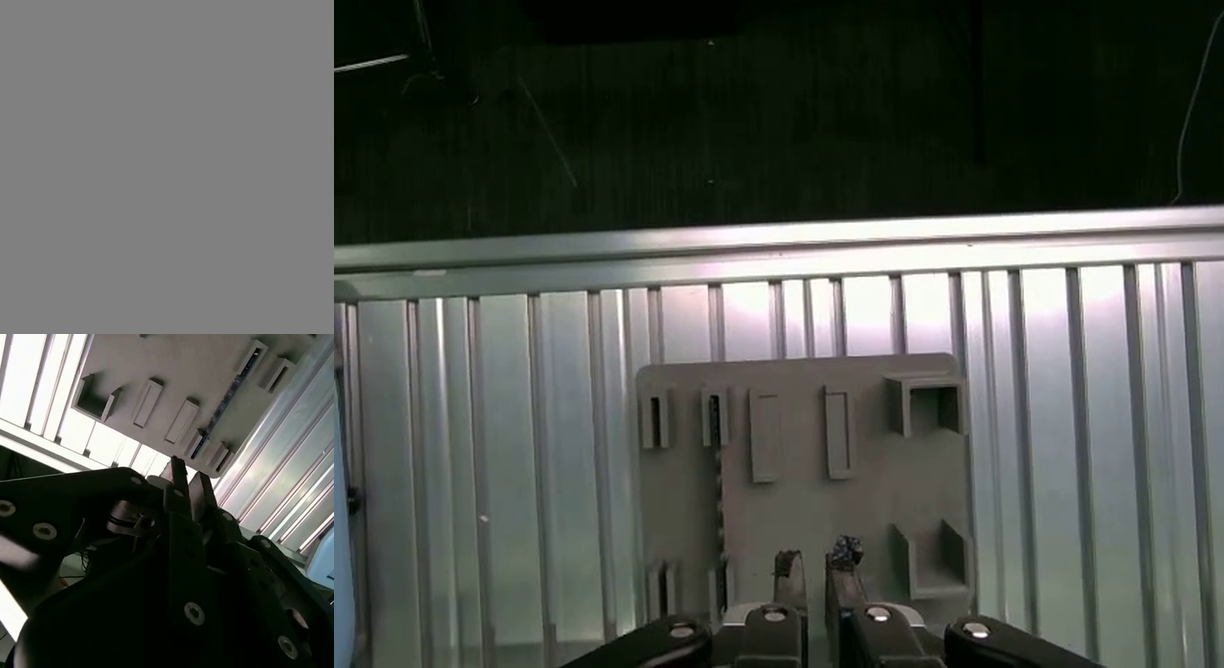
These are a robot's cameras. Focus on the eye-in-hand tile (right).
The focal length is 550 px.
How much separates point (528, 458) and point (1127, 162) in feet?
4.37

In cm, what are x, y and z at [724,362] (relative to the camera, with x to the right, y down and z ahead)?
(-3.4, 1.4, 35.6)

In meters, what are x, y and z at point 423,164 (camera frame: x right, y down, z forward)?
(-0.752, -0.377, 1.155)

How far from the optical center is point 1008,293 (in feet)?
1.21

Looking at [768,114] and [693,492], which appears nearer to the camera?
[693,492]

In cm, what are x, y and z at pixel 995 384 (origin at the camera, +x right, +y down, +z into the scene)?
(14.5, 2.9, 36.6)

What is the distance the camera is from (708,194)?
1.16 m

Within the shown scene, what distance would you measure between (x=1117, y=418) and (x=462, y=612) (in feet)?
1.48

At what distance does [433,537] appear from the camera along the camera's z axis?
0.35 m

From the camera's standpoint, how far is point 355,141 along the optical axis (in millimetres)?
1151

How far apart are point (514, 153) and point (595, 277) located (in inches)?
38.49

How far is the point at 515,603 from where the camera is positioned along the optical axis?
0.35 meters

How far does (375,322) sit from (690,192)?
864 millimetres

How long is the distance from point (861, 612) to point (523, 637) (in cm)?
33.1

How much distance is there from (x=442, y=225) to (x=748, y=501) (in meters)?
1.11

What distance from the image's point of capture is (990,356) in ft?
1.20

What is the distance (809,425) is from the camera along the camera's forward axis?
0.35 meters

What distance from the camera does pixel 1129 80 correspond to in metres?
1.19

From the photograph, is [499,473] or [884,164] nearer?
[499,473]

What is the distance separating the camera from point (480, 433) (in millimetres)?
356
